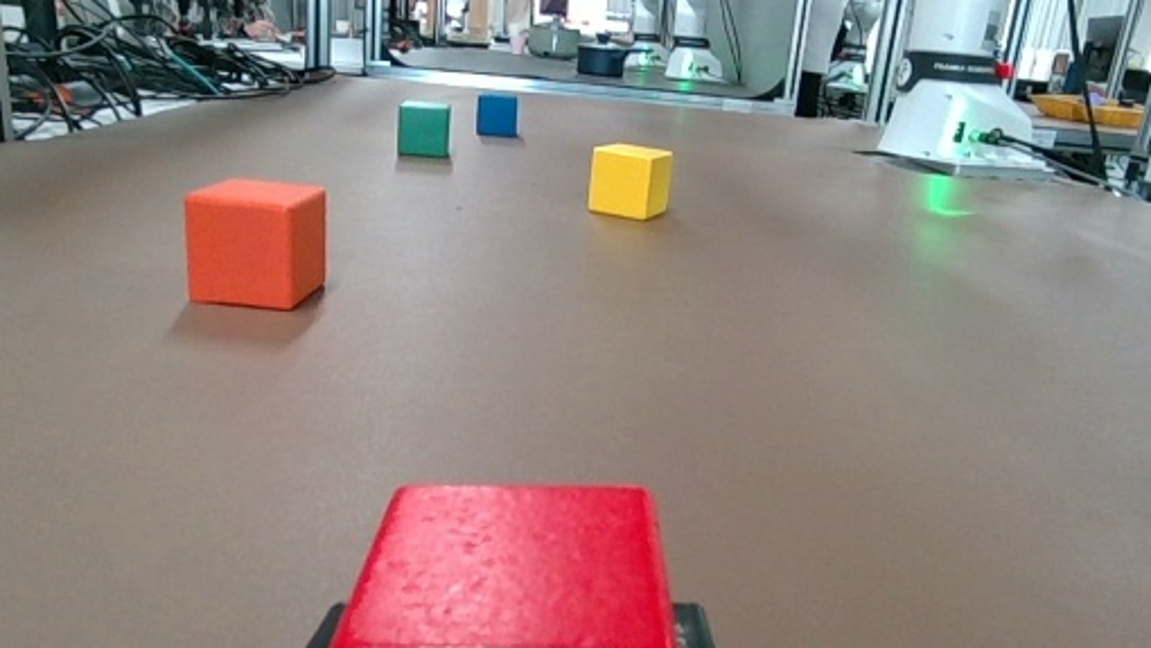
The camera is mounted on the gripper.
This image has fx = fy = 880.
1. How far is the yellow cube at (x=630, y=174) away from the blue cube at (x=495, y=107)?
~48.2 cm
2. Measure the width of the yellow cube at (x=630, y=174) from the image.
~6.0 cm
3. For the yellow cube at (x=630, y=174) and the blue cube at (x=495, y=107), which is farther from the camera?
the blue cube
